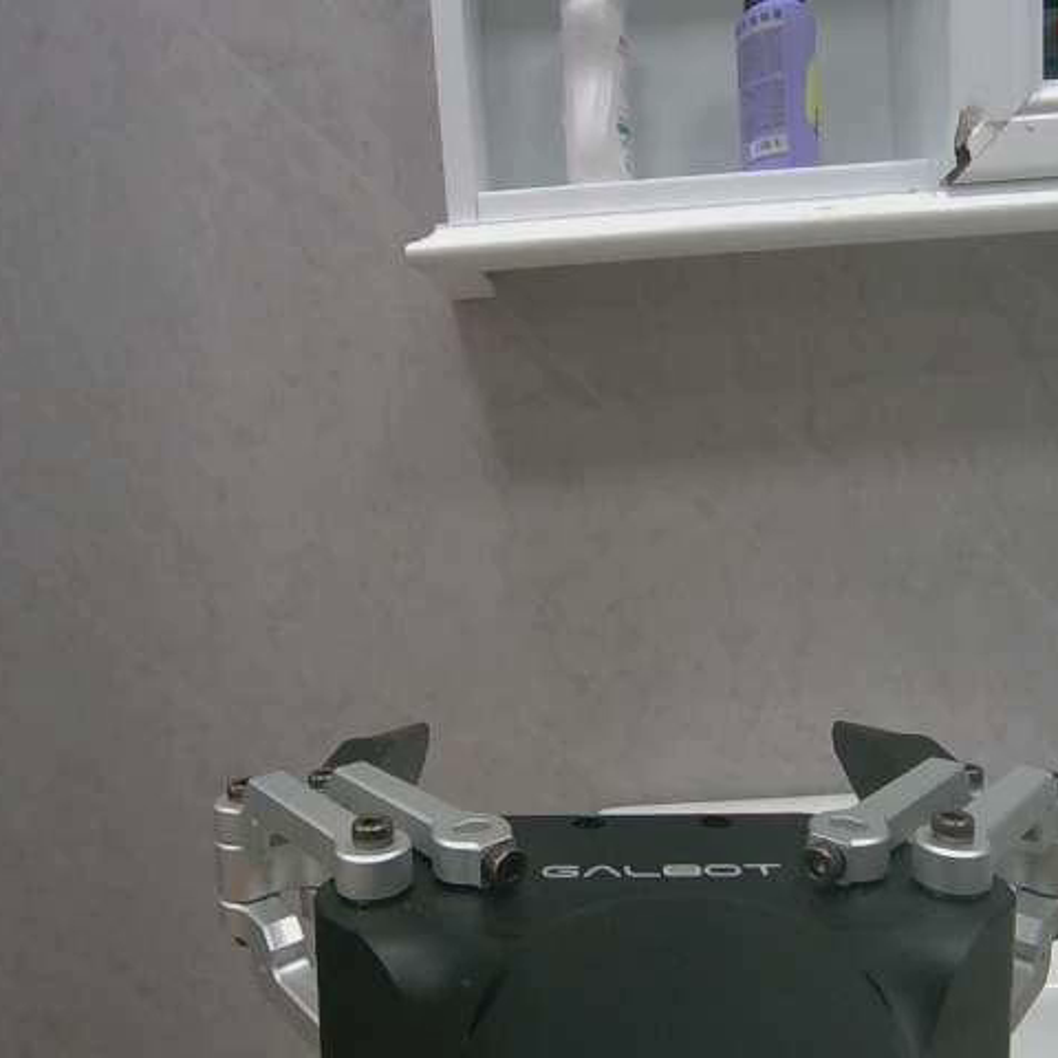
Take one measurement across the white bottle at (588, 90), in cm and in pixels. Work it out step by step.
Physical span ≈ 3.7 cm
Endpoints: (564, 92), (628, 89)
Span in pixels = √((628 − 564)² + (92 − 89)²) = 64 px
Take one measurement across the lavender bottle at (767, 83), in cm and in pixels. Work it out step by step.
Physical span ≈ 4.4 cm
Endpoints: (738, 85), (818, 82)
Span in pixels = √((818 − 738)² + (85 − 82)²) = 80 px
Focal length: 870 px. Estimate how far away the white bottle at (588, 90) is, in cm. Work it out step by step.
Depth = focal length × physical span ÷ span in pixels = 870 × 3.7 ÷ 64 = 50.3 cm
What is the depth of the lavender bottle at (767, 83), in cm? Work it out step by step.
Depth = focal length × physical span ÷ span in pixels = 870 × 4.4 ÷ 80 = 47.9 cm
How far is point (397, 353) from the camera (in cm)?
58.4
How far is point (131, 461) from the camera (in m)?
0.599
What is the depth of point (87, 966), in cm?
64.4
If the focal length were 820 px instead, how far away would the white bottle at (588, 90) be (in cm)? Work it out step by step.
Depth = focal length × physical span ÷ span in pixels = 820 × 3.7 ÷ 64 = 47.4 cm
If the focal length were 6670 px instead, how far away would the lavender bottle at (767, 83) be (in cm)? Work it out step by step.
Depth = focal length × physical span ÷ span in pixels = 6670 × 4.4 ÷ 80 = 366.9 cm
